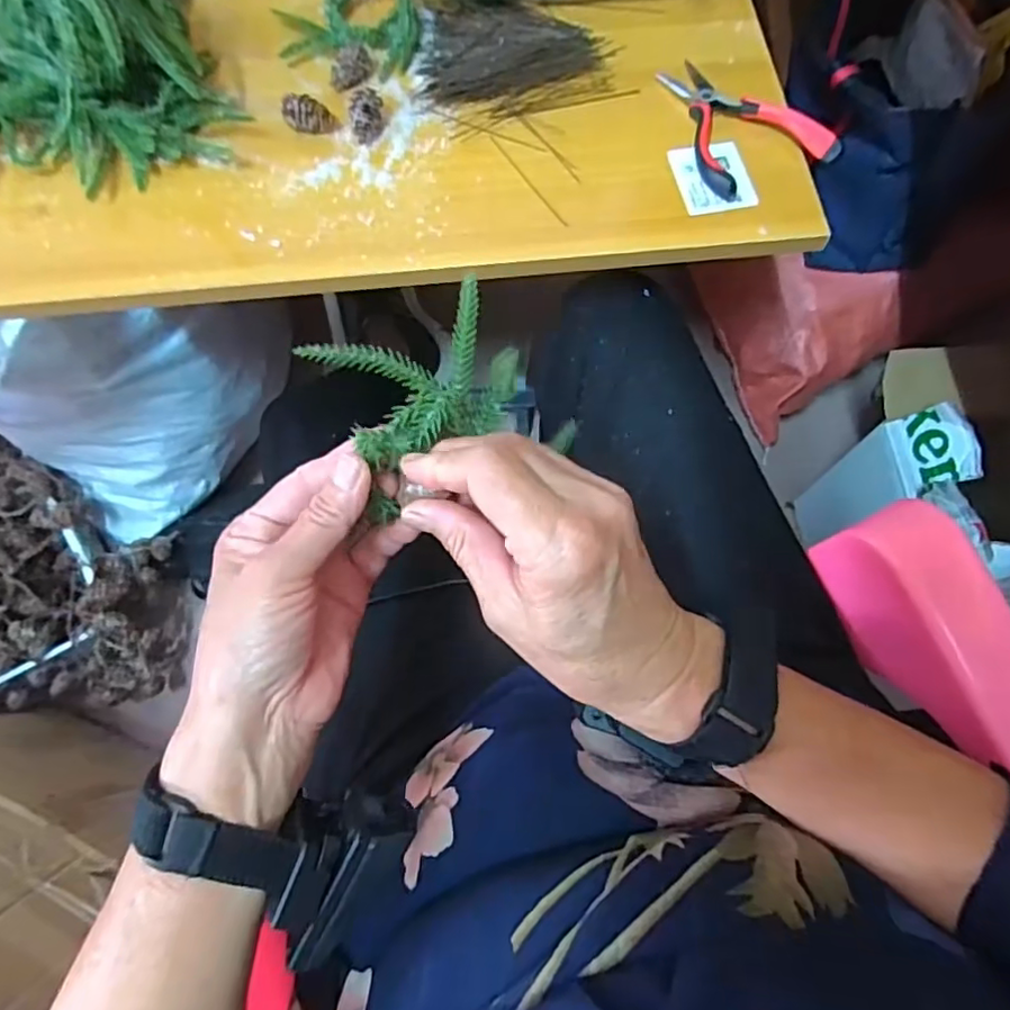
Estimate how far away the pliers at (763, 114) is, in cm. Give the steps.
Edges: (667, 74), (723, 200)
True size across the line of sight ≈ 9.7 cm
Apparent size = sqrt((723 - 667)^2 + (200 - 74)^2) = 138 px
Focal length ≈ 650 px
Distance from the camera = focal length * true size / apparent size = 650 * 9.7 / 138 = 45.7 cm
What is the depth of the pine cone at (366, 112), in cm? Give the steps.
Edges: (363, 87), (370, 144)
True size across the line of sight ≈ 4.1 cm
Apparent size = sqrt((370 - 363)^2 + (144 - 87)^2) = 57 px
Distance from the camera = focal length * true size / apparent size = 650 * 4.1 / 57 = 46.8 cm
